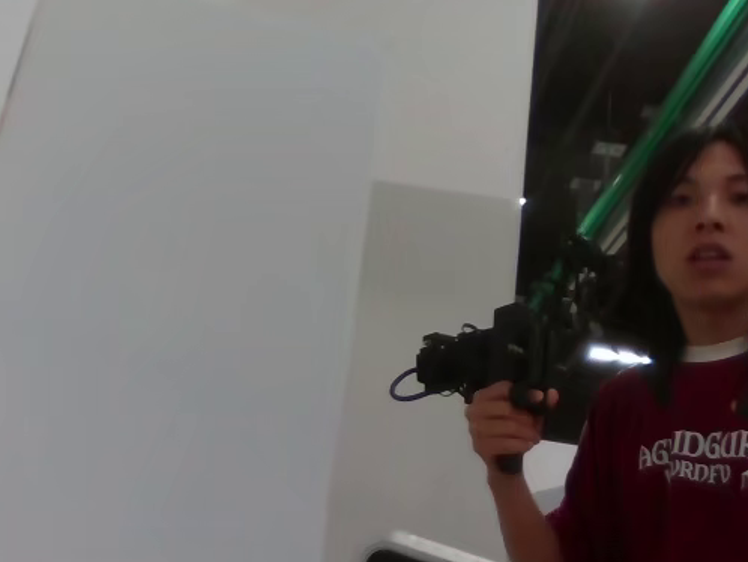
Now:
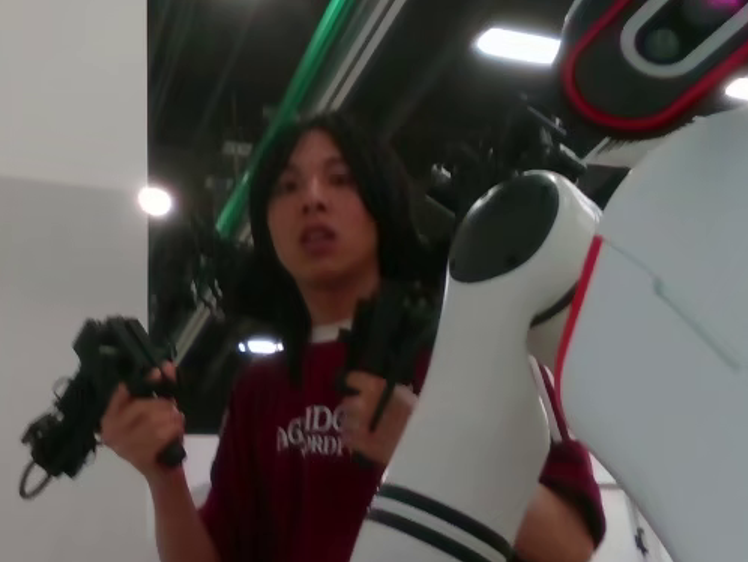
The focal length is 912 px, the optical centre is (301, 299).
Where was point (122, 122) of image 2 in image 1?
[502, 132]
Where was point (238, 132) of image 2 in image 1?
[611, 133]
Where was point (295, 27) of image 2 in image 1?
[686, 24]
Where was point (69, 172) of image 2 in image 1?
[448, 179]
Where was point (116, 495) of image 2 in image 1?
[472, 492]
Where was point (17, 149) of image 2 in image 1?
[402, 158]
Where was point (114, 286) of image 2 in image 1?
[483, 291]
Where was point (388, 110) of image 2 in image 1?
out of view
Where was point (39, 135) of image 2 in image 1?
[423, 145]
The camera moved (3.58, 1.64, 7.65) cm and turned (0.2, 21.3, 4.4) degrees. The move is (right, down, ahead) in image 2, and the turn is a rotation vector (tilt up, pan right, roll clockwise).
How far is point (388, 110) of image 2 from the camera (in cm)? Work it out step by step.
In image 1: out of view, so can't triangulate
Estimated depth ≈ 512.8 cm
